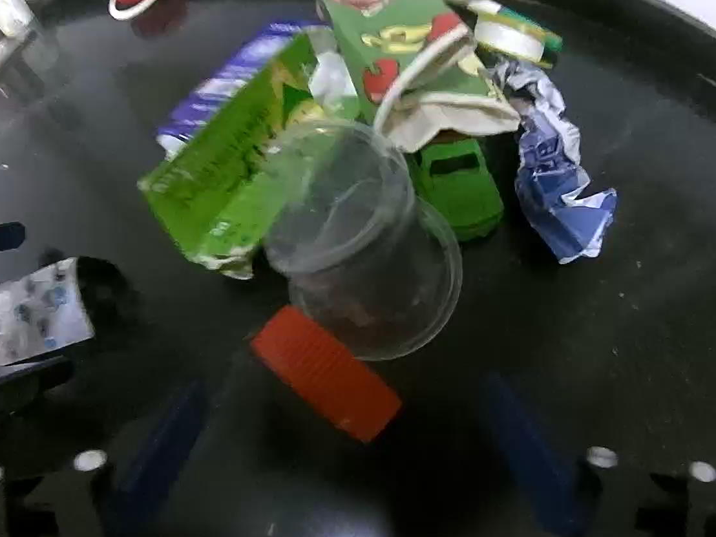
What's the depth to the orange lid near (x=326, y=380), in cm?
That's 10.3 centimeters.
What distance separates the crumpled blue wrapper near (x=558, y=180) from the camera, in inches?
About 5.6 inches.
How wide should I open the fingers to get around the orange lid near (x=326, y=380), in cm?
roughly 1.8 centimeters
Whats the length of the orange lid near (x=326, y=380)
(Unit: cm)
Around 4.7 centimeters, longest side.
